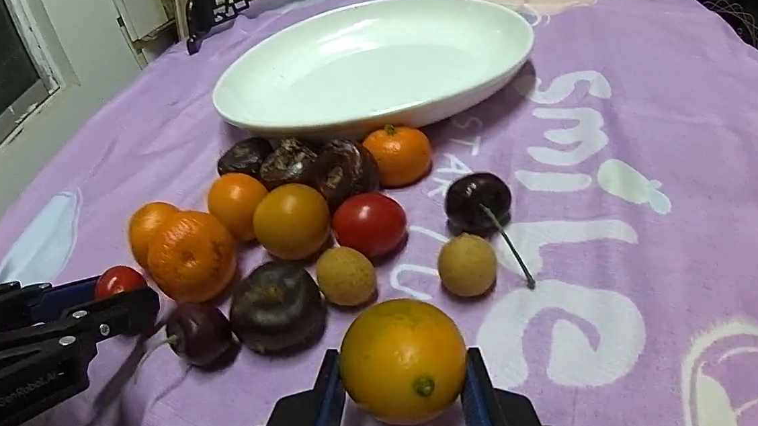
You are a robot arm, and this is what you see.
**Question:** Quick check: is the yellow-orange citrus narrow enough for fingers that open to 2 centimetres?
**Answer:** No.

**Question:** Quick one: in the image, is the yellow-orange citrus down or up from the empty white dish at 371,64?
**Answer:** down

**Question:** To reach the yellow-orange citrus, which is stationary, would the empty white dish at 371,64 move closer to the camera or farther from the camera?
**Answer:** closer

